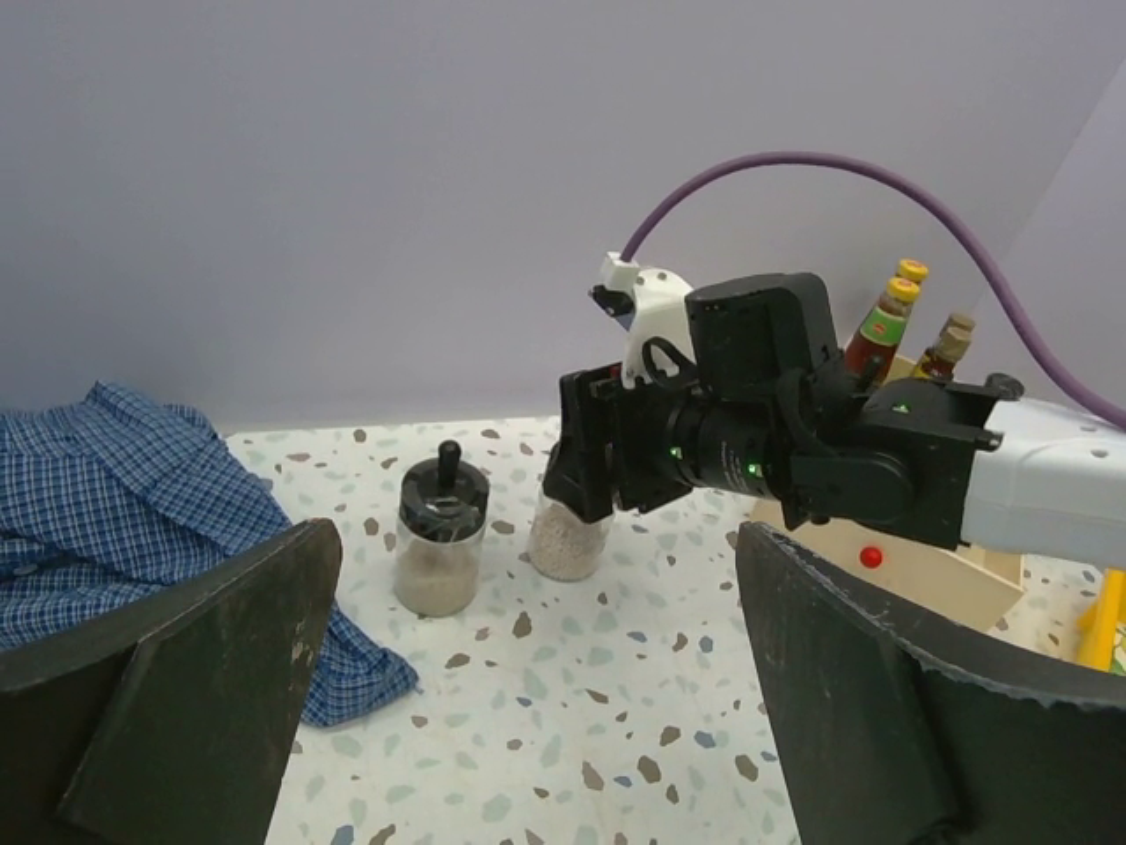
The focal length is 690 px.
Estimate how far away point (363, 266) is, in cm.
59.7
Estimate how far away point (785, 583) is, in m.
0.12
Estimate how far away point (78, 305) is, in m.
0.54
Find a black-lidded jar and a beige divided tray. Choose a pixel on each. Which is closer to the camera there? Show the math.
Black-lidded jar: at (444, 497), depth ≈ 47.0 cm
Beige divided tray: at (972, 585), depth ≈ 57.9 cm
Comparison: 47.0 < 57.9
Closer: black-lidded jar
